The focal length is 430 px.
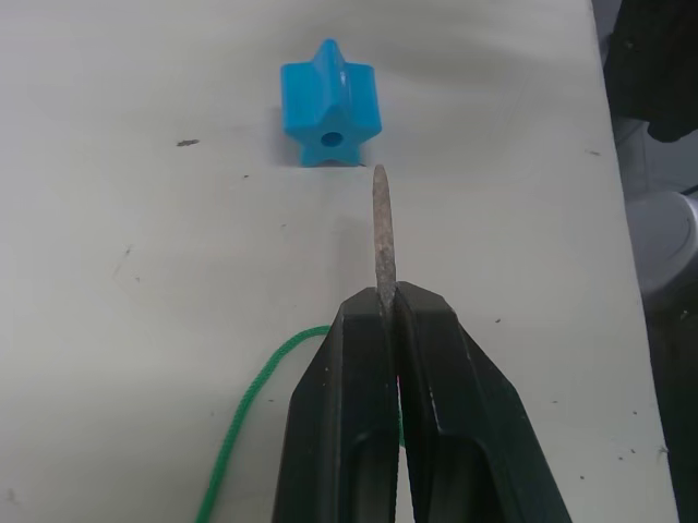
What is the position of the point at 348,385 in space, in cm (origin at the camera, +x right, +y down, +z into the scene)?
(0.0, 1.8, 6.3)

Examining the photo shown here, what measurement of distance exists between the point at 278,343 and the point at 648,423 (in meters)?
0.109

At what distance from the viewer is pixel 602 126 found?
18.0 centimetres

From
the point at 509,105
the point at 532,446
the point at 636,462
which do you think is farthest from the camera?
the point at 509,105

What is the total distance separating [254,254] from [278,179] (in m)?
0.032

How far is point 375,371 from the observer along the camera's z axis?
0.214ft

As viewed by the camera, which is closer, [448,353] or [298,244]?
[448,353]

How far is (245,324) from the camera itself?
0.128 m

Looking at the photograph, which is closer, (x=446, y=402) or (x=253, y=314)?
(x=446, y=402)

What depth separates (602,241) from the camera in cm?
15.1

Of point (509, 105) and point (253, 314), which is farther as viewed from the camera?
point (509, 105)

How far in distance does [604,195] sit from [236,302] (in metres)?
0.140

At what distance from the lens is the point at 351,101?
0.461ft

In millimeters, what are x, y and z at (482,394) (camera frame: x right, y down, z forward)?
(20, 20, 63)

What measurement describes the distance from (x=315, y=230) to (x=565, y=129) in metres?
0.113

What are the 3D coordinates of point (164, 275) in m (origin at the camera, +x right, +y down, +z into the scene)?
(-0.058, 0.005, 0.134)

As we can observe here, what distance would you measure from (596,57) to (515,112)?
6.4cm

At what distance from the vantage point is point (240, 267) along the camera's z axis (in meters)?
0.137

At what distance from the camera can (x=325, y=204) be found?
0.497 feet

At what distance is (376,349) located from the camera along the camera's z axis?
69mm

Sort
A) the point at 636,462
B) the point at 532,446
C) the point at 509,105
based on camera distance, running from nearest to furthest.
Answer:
the point at 532,446 < the point at 636,462 < the point at 509,105

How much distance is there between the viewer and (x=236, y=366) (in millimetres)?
123
